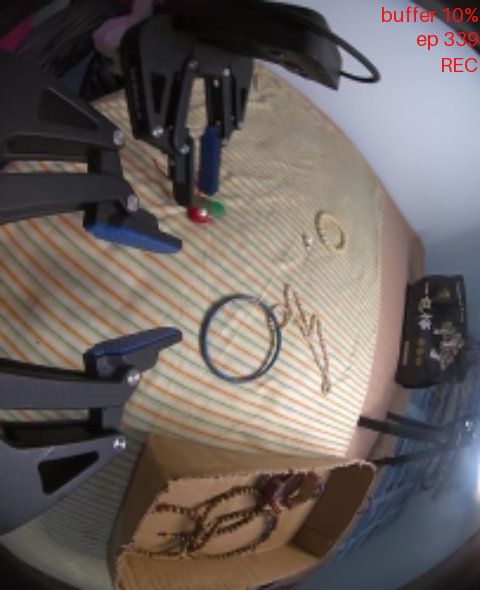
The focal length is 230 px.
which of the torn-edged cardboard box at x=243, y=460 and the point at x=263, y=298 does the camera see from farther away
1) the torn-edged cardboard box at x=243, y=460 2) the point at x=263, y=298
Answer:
2
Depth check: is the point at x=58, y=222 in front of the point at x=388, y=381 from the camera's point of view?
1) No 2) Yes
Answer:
2
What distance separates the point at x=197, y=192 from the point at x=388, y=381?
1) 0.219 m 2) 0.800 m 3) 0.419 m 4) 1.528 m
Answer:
3
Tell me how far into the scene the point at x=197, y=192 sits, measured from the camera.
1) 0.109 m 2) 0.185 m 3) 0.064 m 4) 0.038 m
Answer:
2
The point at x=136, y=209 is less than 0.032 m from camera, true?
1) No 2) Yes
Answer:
1
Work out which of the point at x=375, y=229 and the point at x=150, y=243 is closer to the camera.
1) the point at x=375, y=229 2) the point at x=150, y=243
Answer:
2
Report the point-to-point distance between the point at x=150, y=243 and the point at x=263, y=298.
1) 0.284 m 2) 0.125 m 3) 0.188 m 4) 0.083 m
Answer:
2
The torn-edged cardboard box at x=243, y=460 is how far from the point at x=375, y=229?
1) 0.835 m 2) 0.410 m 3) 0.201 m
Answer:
2
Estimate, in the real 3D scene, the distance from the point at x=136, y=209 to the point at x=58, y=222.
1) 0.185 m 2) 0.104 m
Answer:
2
